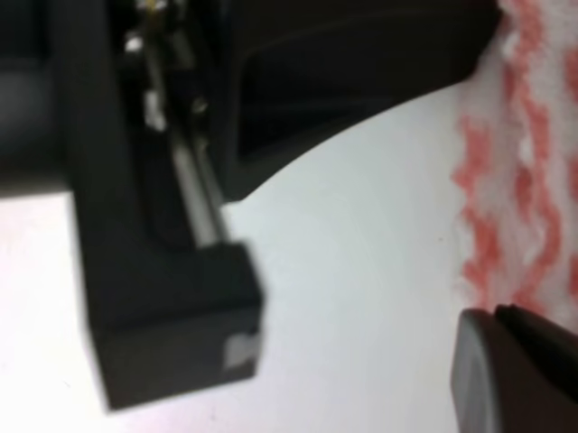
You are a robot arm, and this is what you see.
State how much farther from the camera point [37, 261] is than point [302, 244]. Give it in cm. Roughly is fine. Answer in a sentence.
Depth difference is 10 cm.
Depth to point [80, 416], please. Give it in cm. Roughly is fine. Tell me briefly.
Estimated at 29 cm.
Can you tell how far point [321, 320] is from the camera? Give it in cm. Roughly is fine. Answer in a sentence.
It's about 19 cm away.
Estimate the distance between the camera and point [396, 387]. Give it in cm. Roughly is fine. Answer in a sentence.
It's about 18 cm away.
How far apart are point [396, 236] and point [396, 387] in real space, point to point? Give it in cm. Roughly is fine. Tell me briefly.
About 5 cm.
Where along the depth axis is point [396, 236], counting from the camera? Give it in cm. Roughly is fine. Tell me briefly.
Somewhere near 18 cm.
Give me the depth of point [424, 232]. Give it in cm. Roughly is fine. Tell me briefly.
Somewhere near 17 cm.
